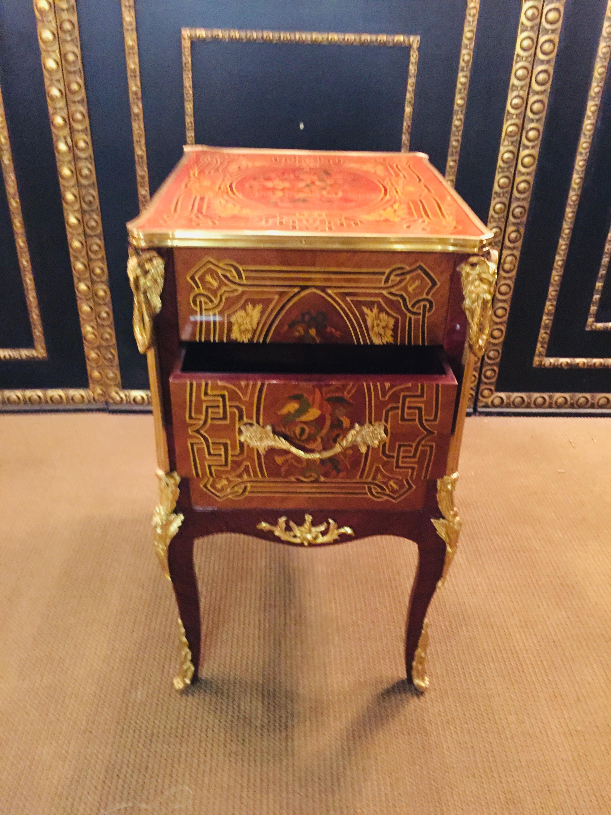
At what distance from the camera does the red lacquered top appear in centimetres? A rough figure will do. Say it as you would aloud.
one hundred fifteen centimetres
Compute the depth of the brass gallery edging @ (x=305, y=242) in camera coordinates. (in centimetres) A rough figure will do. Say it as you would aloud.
one hundred one centimetres
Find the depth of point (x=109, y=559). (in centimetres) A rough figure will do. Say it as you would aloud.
one hundred fifty-seven centimetres
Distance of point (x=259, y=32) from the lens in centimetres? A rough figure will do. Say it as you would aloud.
one hundred sixty-three centimetres
